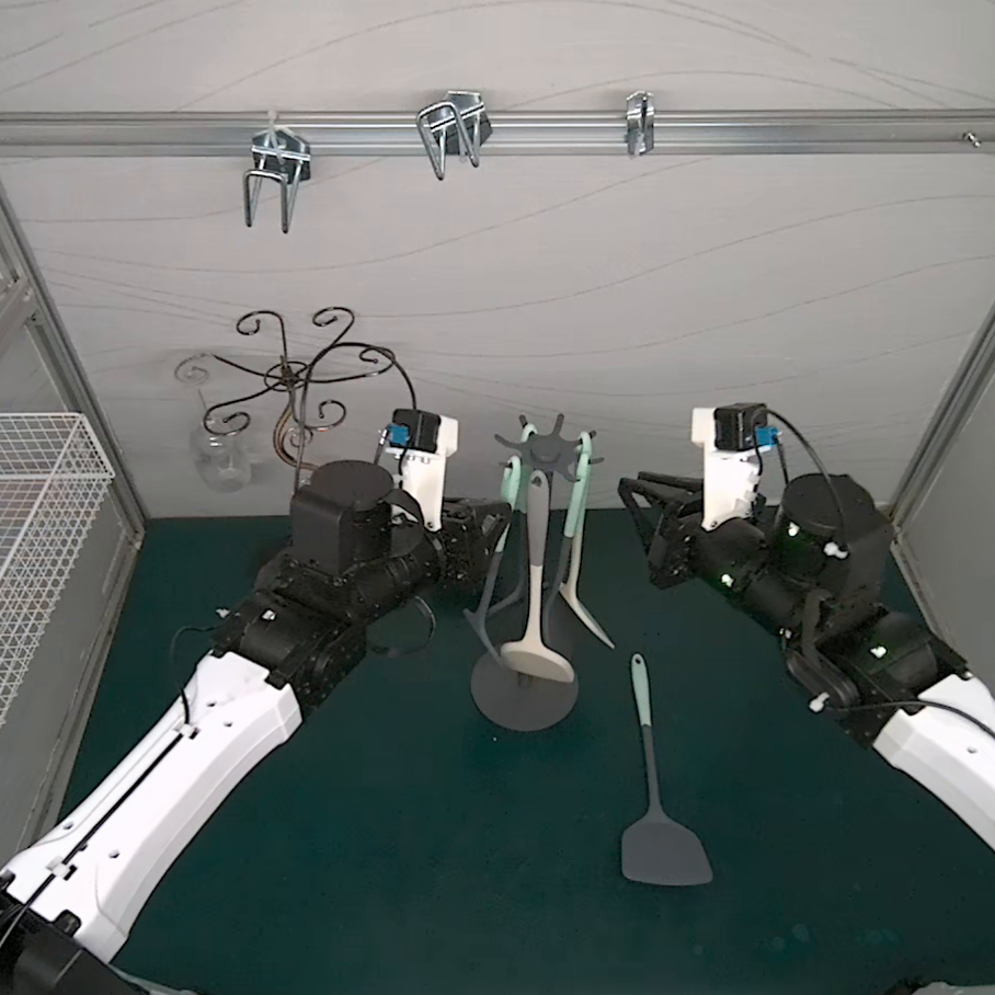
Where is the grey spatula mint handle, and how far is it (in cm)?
(659, 850), 88.6 cm
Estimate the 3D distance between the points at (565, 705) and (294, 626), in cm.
54.7
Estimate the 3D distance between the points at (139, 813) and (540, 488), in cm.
42.1
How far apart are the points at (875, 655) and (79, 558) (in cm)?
68.5
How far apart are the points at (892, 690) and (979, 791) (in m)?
0.07
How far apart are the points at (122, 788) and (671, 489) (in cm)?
44.0
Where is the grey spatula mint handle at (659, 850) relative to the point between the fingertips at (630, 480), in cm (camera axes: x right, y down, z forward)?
6.5, 38.3, 19.3
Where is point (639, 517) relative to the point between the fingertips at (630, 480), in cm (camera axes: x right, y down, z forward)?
0.3, 3.4, -2.3
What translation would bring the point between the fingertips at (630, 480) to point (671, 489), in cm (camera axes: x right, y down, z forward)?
2.2, 1.5, -5.7
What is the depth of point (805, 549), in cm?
51.6
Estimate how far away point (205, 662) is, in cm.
51.4
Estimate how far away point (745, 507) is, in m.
0.61
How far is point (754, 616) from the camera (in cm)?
58.9
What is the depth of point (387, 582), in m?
0.60
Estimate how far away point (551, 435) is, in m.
0.75
